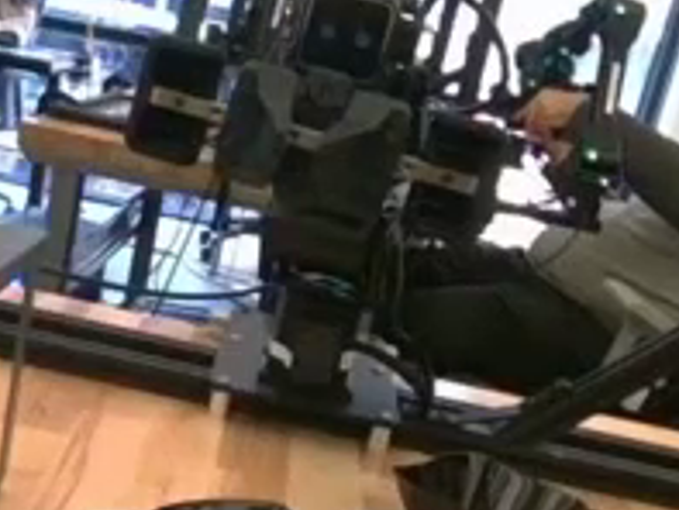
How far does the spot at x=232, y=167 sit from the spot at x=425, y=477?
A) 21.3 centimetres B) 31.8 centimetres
A
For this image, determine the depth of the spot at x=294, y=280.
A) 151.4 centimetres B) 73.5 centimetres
B
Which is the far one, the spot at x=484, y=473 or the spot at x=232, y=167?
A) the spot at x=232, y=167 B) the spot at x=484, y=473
B
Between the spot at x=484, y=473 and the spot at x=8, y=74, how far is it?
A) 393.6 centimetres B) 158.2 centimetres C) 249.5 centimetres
A
